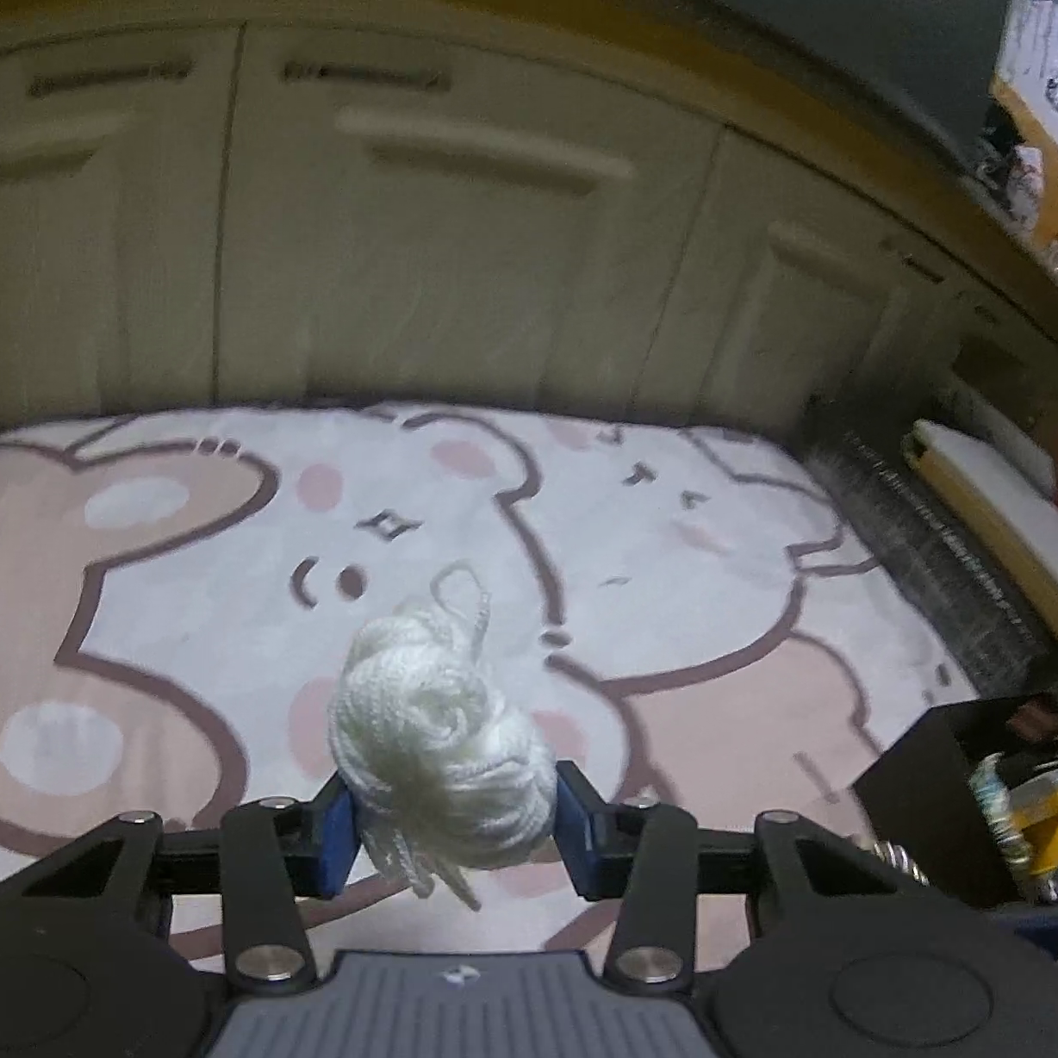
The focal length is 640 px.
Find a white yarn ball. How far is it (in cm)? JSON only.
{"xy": [449, 773], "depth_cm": 12.3}
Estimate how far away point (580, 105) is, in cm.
32.9
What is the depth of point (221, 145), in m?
0.30
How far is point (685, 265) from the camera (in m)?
0.44
